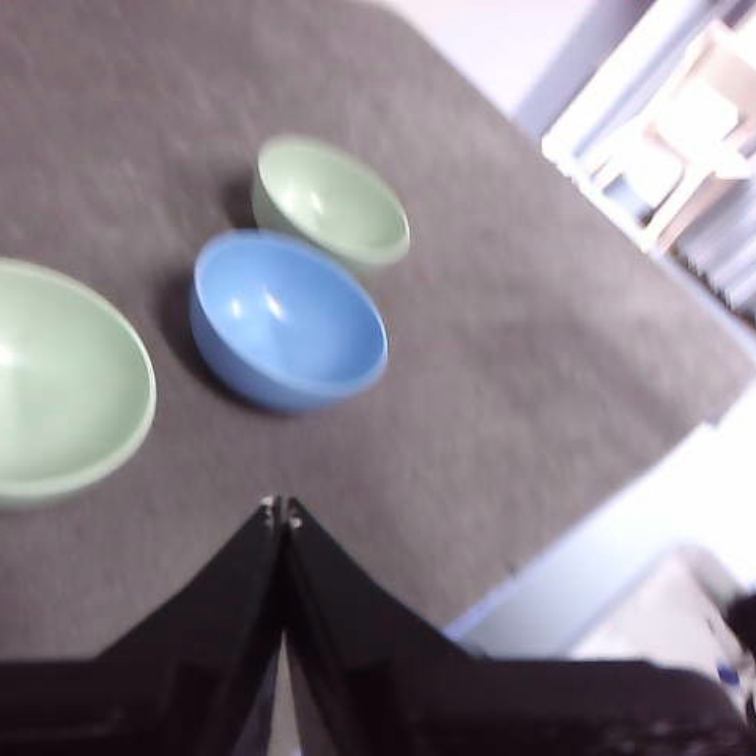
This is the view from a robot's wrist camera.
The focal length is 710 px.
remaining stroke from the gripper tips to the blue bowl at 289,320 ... 39.3 cm.
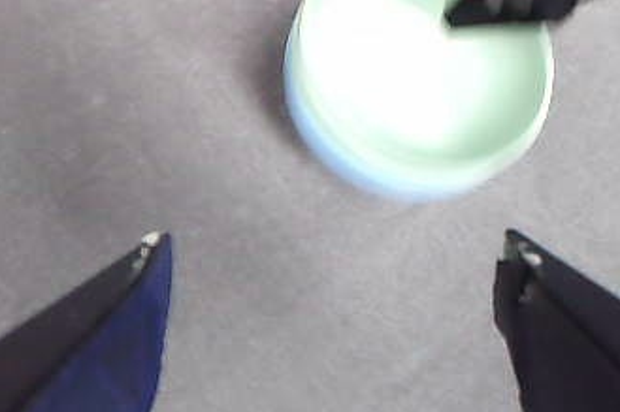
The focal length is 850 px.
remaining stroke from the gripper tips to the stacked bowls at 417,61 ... 34.8 cm.
